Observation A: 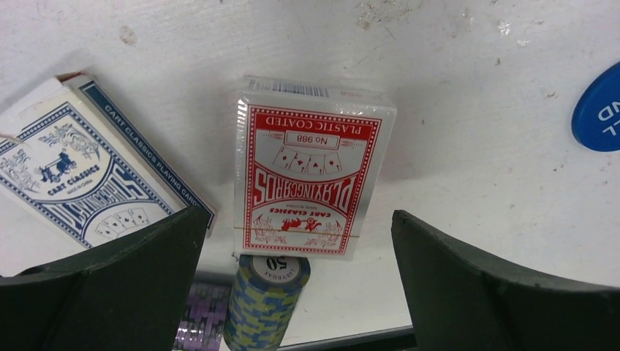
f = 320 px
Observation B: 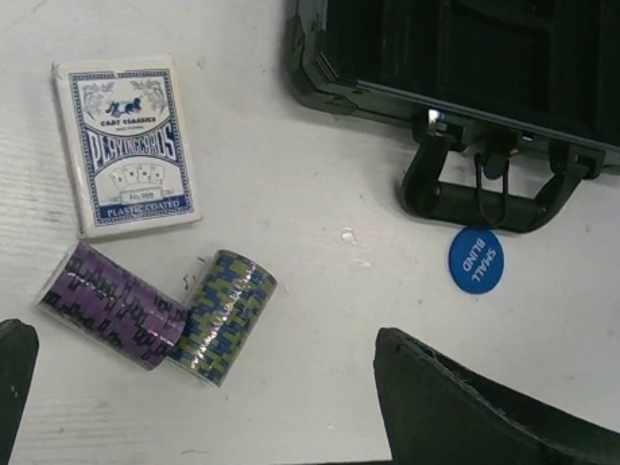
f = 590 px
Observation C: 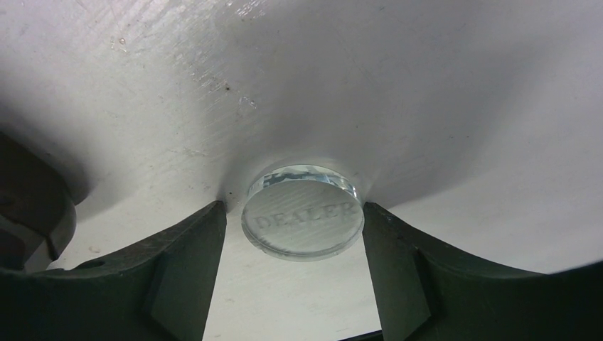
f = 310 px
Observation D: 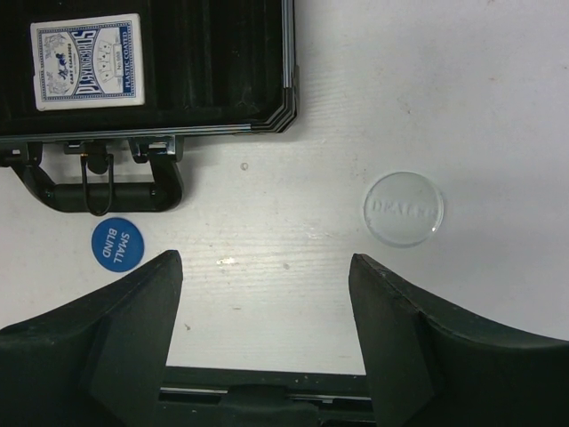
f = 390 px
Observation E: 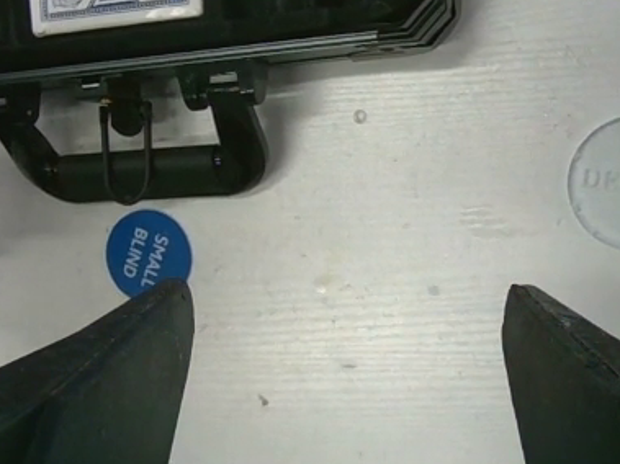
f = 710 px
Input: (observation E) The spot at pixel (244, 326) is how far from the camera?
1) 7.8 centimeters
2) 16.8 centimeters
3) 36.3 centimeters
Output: 3
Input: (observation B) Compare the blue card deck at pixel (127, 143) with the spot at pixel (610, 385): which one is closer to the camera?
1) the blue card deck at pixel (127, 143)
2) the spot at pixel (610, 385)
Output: 1
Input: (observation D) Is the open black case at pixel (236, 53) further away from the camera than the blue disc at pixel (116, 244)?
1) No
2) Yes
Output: 1
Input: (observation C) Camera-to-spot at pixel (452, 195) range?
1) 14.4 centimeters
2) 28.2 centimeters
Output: 1
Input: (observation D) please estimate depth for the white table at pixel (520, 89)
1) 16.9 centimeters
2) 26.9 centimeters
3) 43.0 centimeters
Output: 2
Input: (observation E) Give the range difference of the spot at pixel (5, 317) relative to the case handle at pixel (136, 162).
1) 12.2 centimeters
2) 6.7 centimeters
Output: 2
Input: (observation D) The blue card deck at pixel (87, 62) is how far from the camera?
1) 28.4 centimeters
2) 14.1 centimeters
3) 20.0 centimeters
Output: 1
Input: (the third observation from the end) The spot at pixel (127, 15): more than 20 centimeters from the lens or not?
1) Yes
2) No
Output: 2
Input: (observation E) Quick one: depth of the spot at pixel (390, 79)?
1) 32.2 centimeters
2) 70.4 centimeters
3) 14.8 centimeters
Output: 1
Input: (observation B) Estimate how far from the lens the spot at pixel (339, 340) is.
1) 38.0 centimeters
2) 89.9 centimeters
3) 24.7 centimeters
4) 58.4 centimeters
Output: 1
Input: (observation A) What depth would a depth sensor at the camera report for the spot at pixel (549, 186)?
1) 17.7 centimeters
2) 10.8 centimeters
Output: 1
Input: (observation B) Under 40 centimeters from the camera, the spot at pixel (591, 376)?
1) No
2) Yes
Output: 1
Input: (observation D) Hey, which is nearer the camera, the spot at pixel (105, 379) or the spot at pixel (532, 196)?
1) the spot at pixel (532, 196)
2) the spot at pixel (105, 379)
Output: 2
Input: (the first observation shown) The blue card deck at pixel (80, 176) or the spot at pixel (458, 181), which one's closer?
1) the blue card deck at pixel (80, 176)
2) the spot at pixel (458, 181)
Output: 1
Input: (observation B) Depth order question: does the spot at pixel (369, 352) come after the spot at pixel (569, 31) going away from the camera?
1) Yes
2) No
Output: 2
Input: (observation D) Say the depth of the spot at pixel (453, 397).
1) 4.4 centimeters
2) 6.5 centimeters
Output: 2
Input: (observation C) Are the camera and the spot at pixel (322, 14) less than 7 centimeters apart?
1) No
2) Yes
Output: 1
